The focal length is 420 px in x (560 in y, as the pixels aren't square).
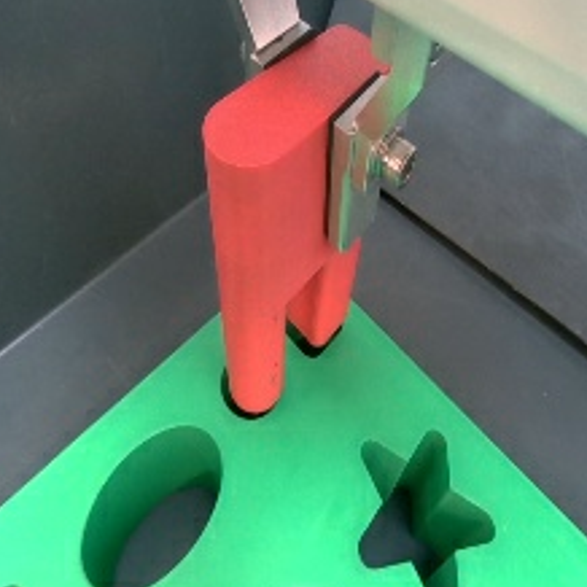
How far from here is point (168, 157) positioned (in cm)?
28.8

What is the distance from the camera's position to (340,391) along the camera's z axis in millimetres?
193

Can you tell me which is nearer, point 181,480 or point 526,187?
point 181,480

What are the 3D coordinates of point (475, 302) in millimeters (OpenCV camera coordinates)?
(129, 5, 297)

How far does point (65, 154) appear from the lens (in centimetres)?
23.6

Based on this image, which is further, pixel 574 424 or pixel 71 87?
pixel 574 424

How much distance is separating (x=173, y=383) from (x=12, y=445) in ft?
0.327

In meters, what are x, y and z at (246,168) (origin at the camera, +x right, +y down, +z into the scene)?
(-0.011, -0.022, 0.099)

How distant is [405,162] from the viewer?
0.109 meters

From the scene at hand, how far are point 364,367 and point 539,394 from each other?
0.139 metres

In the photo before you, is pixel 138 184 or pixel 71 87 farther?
pixel 138 184

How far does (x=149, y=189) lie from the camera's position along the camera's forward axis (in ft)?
0.932

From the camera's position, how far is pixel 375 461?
0.625 ft

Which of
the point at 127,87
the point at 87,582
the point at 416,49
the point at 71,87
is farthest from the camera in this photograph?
the point at 127,87

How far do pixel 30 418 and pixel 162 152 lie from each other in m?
0.146

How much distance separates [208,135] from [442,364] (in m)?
0.211

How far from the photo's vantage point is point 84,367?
240mm

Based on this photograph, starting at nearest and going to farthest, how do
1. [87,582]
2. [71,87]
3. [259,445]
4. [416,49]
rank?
[416,49], [87,582], [259,445], [71,87]

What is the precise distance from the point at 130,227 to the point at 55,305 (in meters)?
0.059

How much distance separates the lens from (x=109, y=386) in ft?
0.775

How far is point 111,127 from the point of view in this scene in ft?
0.824

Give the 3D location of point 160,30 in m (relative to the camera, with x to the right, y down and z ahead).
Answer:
(-0.082, -0.122, 0.255)

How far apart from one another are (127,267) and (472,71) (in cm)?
26.9
